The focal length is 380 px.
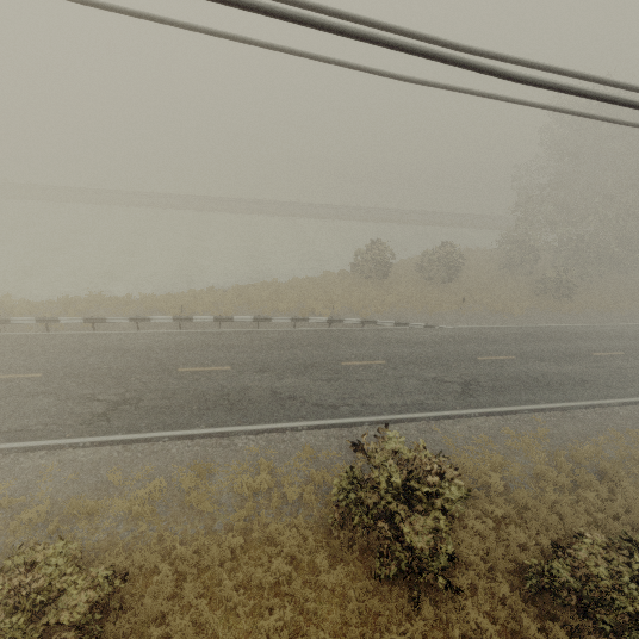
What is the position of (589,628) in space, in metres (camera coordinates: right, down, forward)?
(6.34, 7.30, 9.20)

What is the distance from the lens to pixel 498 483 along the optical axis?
12.6 metres

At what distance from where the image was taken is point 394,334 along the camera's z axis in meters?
21.5

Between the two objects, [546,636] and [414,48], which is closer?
[414,48]

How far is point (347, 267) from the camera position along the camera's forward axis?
106 ft

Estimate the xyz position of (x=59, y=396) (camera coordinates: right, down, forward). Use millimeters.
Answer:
(-9737, 2873, 13729)

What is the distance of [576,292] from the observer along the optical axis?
31319 millimetres

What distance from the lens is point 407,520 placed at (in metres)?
8.92

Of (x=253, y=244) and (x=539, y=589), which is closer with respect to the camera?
(x=539, y=589)

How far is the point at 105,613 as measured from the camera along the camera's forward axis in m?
8.45

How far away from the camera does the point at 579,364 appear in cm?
2093

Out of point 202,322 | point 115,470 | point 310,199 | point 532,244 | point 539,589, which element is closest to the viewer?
point 539,589

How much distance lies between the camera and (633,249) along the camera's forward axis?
30845mm

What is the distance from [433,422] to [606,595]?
7.48 meters

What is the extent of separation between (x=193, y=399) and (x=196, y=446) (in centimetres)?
221

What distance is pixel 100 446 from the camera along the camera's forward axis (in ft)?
40.2

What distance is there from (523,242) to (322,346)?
23.6 meters

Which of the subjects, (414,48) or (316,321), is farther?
(316,321)

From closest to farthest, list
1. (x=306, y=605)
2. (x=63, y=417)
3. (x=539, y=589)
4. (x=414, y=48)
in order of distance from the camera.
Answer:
(x=414, y=48), (x=306, y=605), (x=539, y=589), (x=63, y=417)

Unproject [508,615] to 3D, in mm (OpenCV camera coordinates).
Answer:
(4725, 7451, 9710)
